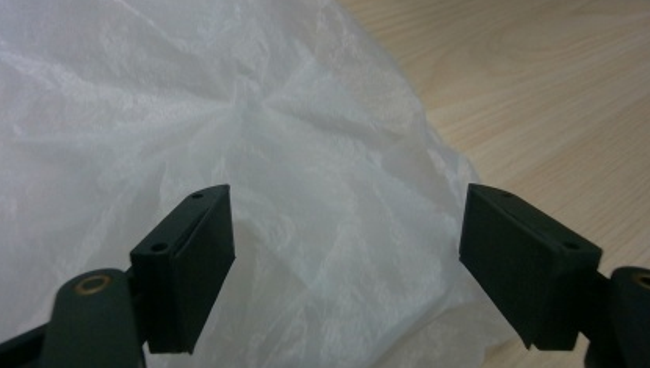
Seen from the camera, of point (376, 104) and the white plastic bag at pixel (249, 152) the further one is point (376, 104).
The white plastic bag at pixel (249, 152) and point (376, 104) are 7 cm apart.
The extra depth of point (364, 55) over point (467, 288) is 6 cm.
The vector from point (592, 288) to point (459, 254) has a length of 6 cm.
Point (364, 55) lies at a distance from point (293, 357) of about 15 cm.
Of point (592, 288) and point (459, 254), the one farther from the camera is point (459, 254).
The front-to-back separation from point (293, 357) back to point (608, 171) is 5 cm.
A string stretched from point (467, 288) to point (608, 171) would measure 10 cm.
